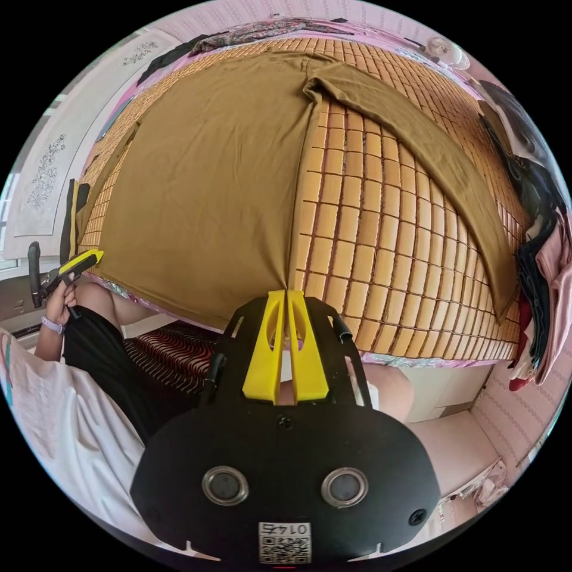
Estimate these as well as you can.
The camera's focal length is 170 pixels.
The estimated depth of the spot at pixel column 371, row 189 from the camera is 15.3 centimeters.
Depth comparison of the spot at pixel column 403, row 254 and the spot at pixel column 217, row 276: the farther is the spot at pixel column 217, row 276.
Between the spot at pixel column 400, row 269 and the spot at pixel column 370, row 236, the distance is 4.9 centimeters.
The depth of the spot at pixel column 300, row 217 is 17.1 centimeters.
The distance between the camera and the spot at pixel column 400, row 269 comes out to 15.9 centimeters.
